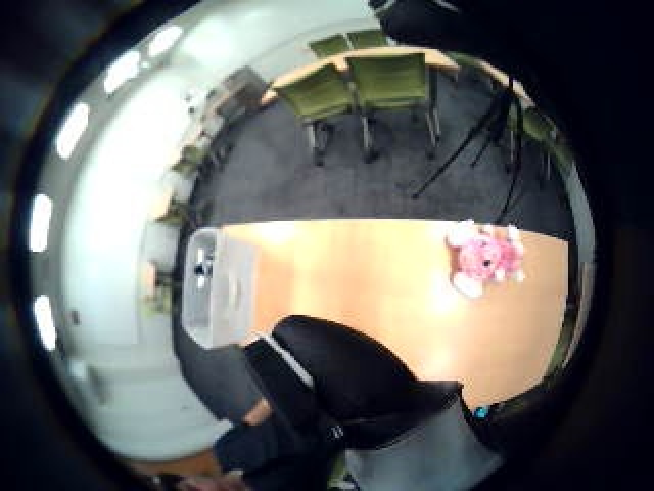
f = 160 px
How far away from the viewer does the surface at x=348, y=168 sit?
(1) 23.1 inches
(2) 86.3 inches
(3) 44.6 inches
(3)

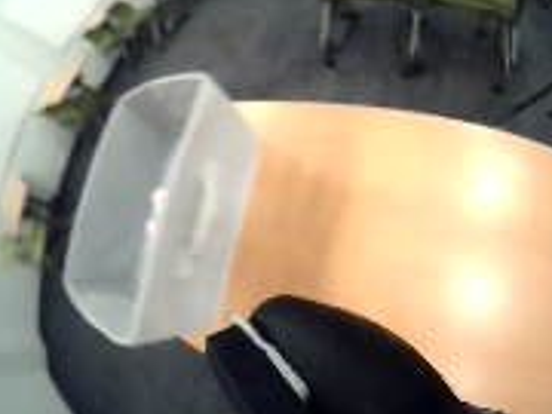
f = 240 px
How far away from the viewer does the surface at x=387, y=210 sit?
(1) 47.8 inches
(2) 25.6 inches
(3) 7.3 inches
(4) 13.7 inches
(4)

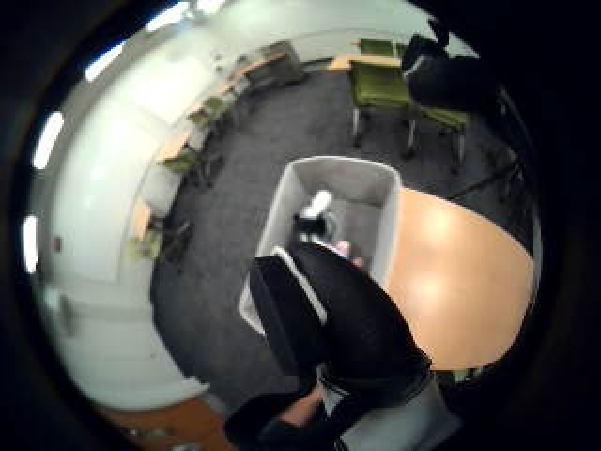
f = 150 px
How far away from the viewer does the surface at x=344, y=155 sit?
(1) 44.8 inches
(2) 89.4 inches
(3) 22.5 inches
(1)

